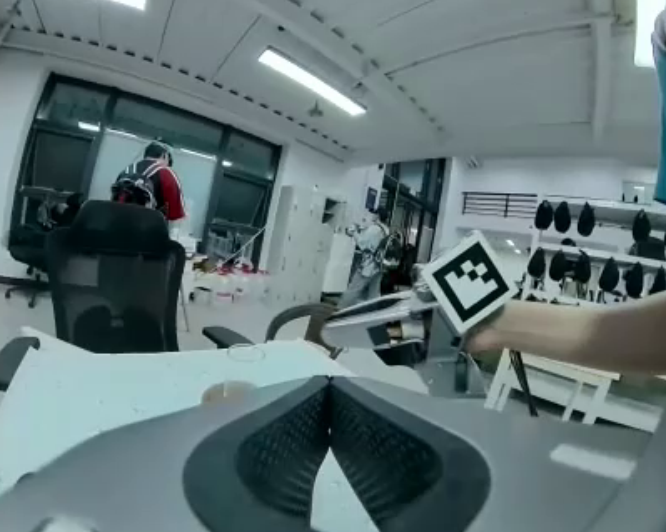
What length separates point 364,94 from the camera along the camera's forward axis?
2.555 m

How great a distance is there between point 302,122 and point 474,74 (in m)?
2.578

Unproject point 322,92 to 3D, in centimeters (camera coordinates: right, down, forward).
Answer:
(-8.9, -165.0, 209.4)

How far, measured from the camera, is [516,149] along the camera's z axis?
253.7 centimetres

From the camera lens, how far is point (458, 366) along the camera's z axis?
8.53 inches

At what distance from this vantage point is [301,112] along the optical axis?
3.282 m

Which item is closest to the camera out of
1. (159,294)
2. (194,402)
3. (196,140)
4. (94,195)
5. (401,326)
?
(401,326)

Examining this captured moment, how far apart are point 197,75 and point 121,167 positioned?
154.0cm

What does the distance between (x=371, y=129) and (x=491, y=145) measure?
1.704 meters

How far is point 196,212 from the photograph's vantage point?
329.4cm

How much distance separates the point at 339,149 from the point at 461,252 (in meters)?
4.582

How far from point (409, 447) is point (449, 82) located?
2.970 meters

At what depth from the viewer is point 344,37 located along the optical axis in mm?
1721

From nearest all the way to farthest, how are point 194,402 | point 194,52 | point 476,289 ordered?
point 476,289
point 194,402
point 194,52

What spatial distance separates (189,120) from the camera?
2.988m

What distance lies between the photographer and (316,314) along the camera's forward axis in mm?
1636

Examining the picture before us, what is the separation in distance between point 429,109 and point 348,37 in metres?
1.361

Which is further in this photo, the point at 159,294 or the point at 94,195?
the point at 94,195

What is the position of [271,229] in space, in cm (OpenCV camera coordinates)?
(-98.4, -58.6, 391.1)

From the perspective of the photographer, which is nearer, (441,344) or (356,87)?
(441,344)

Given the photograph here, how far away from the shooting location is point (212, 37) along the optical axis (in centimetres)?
178.7

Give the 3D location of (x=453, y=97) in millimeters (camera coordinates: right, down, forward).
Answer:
(1314, -1817, 2267)

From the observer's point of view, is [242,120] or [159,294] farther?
[242,120]
